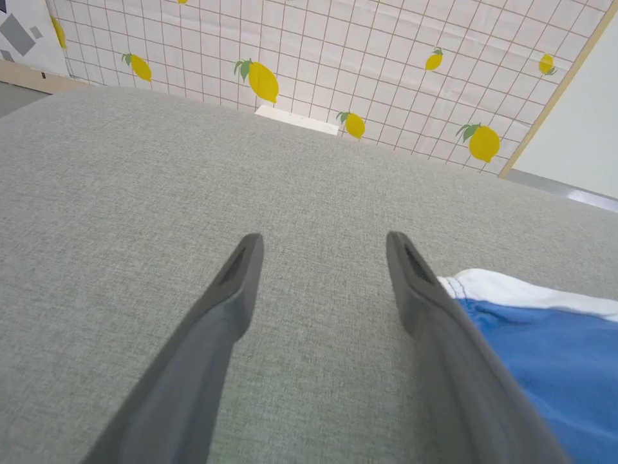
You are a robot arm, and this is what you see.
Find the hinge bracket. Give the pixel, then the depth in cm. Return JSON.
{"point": null, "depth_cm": null}
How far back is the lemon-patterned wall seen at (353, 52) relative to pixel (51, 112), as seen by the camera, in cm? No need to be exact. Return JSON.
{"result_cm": 42}
